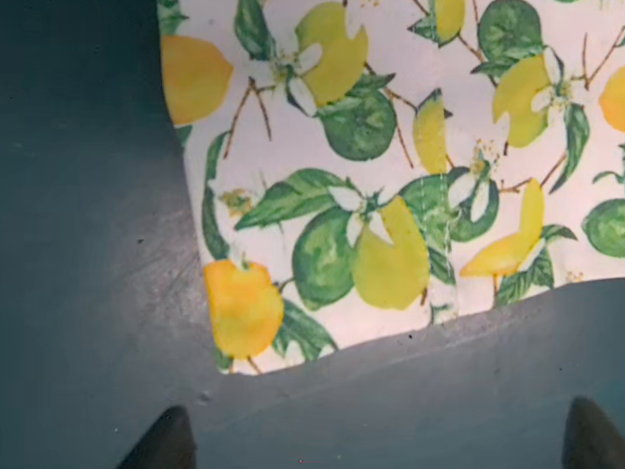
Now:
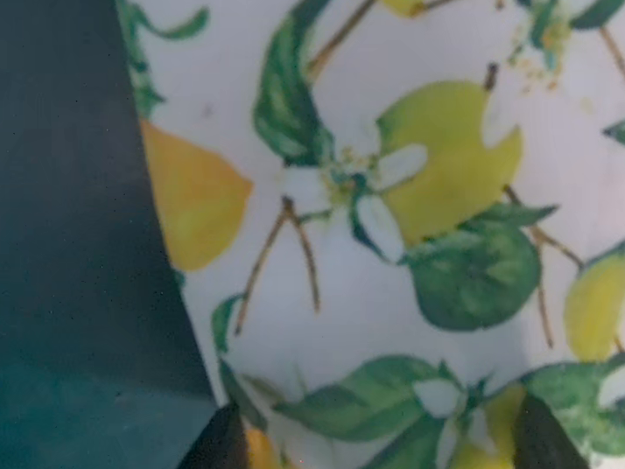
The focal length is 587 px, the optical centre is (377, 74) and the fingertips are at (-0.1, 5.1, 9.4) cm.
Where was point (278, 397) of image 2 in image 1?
[247, 201]
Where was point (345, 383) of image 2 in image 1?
[287, 181]
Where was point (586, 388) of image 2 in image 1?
[439, 195]
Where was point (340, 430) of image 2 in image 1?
[285, 212]
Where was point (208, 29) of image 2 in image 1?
out of view
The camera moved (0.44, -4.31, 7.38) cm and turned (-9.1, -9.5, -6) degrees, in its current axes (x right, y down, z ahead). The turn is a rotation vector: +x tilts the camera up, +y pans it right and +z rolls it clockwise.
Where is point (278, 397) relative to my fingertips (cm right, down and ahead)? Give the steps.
Same point in image 1: (247, 201)
Lens distortion: small
Without the rotation = (247, 201) rotated by (9.1, 9.5, 6) degrees = (341, 95)
Parallax in y = 95 − 397 = -302 px
Pixels from centre = 95 − 74 = 21 px
Depth = (focal length × move down − pixels from centre × move ahead) / parallax = (587 × (-4.31) − 21 × 7.38) / (-302) = (-2529.97 − 154.98) / (-302) = -2684.95 / (-302) = 8.9 cm
Right of the camera ≈ -1.5 cm
Down from the camera ≈ 4.5 cm
From the fingertips = (right, down, depth) − fingertips = (-1.5, 4.5, 8.9) − (-0.1, 5.1, 9.4) = (-1.4, -0.6, -0.5) cm
If I closed now, would that point be between the fingertips? yes
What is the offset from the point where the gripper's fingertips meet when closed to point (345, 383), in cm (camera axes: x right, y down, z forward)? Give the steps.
Same point in image 1: (287, 181)
Lens distortion: small
Without the rotation = (287, 181) rotated by (9.1, 9.5, 6) degrees = (380, 81)
Parallax in y = 81 − 383 = -302 px
Pixels from centre = 81 − 74 = 7 px
Depth = (focal length × move down − pixels from centre × move ahead) / parallax = (587 × (-4.31) − 7 × 7.38) / (-302) = (-2529.97 − 51.66) / (-302) = -2581.63 / (-302) = 8.5 cm
Right of the camera ≈ -0.5 cm
Down from the camera ≈ 4.2 cm
From the fingertips = (right, down, depth) − fingertips = (-0.5, 4.2, 8.5) − (-0.1, 5.1, 9.4) = (-0.4, -0.9, -0.9) cm
If I closed now, would that point be between the fingertips? maybe
